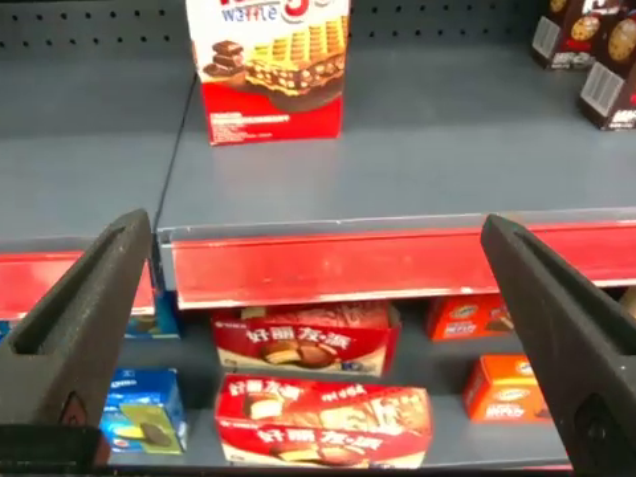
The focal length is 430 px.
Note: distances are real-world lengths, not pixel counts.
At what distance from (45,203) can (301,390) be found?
0.354 meters

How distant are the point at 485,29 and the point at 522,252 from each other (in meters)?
0.481

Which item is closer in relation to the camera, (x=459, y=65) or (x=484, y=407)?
(x=459, y=65)

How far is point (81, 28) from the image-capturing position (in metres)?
0.441

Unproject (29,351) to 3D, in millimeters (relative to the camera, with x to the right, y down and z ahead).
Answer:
(-52, 20, 73)

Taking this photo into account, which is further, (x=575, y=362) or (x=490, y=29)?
(x=490, y=29)

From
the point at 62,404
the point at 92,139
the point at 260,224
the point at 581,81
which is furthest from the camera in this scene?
the point at 581,81

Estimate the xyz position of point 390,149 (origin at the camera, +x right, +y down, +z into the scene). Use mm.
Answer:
(54, -68, 332)

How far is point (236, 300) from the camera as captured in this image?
26.5 centimetres

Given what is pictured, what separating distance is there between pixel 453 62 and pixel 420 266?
0.285 meters

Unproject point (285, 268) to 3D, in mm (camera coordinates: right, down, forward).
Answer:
(-20, 19, 265)

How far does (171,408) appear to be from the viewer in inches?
19.51

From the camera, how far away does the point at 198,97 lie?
1.289ft

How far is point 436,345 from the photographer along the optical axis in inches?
26.89

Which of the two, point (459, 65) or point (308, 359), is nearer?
point (459, 65)

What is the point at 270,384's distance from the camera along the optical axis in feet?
1.691

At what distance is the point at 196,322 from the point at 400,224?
50.8 cm

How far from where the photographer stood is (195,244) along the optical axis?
0.256 m

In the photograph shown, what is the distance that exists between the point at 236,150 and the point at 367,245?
0.132 m

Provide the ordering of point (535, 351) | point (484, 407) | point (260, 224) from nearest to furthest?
1. point (535, 351)
2. point (260, 224)
3. point (484, 407)

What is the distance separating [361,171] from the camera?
12.16 inches

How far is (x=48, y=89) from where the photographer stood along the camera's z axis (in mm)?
398

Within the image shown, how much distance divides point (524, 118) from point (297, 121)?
194 mm
